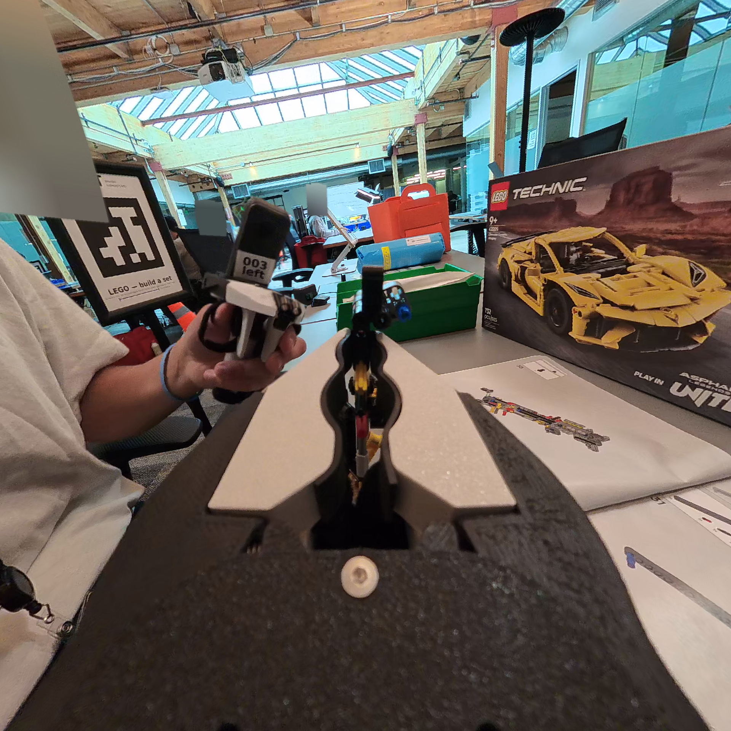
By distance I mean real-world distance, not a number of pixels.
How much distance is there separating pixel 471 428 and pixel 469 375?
0.404 meters

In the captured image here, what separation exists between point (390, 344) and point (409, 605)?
0.284 feet

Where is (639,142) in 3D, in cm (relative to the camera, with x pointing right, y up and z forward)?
(350.9, 285.7, 392.4)

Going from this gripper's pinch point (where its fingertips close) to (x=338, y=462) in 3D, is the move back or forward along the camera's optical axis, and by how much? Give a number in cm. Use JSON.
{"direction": "back", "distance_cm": 8.0}

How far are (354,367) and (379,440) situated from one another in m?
0.059

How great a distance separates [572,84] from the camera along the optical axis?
4.829m

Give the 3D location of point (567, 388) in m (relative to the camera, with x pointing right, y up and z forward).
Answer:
(0.262, -0.029, 0.398)

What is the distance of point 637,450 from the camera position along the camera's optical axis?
0.283 meters

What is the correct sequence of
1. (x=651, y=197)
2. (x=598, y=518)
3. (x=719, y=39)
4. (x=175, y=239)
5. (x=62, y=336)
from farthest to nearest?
(x=719, y=39) > (x=175, y=239) > (x=62, y=336) > (x=651, y=197) > (x=598, y=518)

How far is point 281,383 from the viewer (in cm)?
9.9

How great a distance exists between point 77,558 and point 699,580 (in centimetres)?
50.2

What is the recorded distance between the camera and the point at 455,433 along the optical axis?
0.081m

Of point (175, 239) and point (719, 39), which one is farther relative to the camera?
point (719, 39)

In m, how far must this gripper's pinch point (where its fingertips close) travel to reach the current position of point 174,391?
0.331

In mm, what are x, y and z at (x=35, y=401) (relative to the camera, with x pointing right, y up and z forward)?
(-320, -35, 298)

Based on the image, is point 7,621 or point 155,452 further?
point 155,452

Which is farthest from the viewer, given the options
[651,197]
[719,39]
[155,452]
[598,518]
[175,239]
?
[719,39]

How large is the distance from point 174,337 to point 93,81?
3737mm

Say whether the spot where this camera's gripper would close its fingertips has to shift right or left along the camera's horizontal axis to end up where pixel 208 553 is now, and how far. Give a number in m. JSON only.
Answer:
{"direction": "left", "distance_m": 0.028}

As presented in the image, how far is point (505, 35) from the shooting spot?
219.8cm

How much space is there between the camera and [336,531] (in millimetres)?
224

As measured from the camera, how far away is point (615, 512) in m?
0.242

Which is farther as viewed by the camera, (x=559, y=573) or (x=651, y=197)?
(x=651, y=197)

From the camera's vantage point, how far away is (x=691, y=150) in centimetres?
28.0

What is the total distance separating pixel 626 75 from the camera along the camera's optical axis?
13.348 feet

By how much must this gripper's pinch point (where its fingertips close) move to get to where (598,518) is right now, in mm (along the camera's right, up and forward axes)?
(183, -134, 87)

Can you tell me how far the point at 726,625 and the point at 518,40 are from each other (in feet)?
11.115
